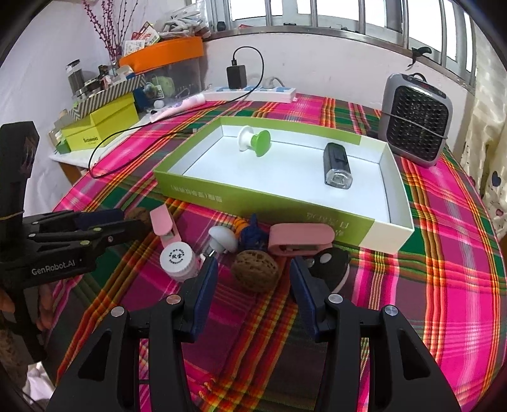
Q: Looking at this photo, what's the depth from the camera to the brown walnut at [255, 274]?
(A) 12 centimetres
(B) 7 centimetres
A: (A)
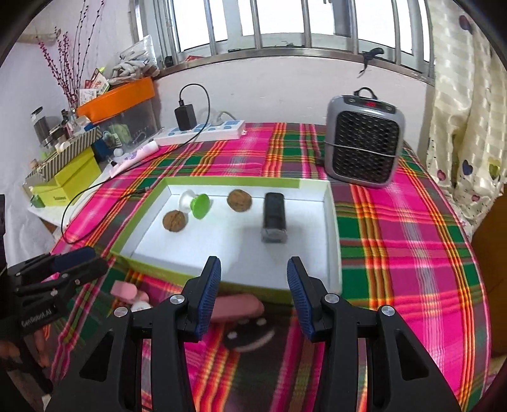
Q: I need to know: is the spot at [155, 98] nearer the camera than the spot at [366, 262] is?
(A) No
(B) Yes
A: (A)
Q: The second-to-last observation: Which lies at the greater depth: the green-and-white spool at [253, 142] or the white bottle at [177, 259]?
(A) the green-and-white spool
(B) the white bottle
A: (A)
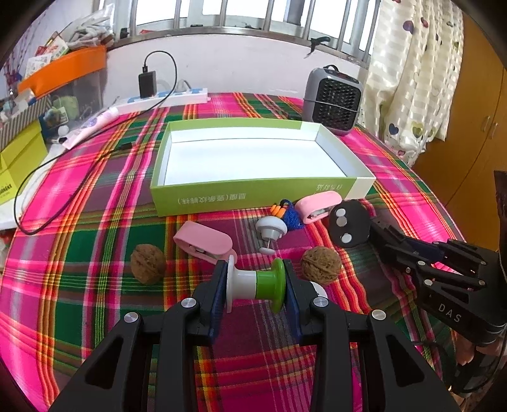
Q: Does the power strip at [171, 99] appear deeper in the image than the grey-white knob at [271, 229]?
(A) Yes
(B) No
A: (A)
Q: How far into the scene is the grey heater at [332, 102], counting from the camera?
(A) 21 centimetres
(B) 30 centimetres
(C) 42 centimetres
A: (B)
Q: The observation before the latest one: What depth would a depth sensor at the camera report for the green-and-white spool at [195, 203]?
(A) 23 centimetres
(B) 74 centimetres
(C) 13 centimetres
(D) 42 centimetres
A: (A)
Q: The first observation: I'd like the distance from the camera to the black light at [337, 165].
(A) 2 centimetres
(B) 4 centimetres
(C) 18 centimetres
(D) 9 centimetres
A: (C)
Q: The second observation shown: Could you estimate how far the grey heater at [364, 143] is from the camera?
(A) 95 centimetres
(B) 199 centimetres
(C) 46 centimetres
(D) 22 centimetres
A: (D)
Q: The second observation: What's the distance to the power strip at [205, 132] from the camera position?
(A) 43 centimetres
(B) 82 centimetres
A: (A)
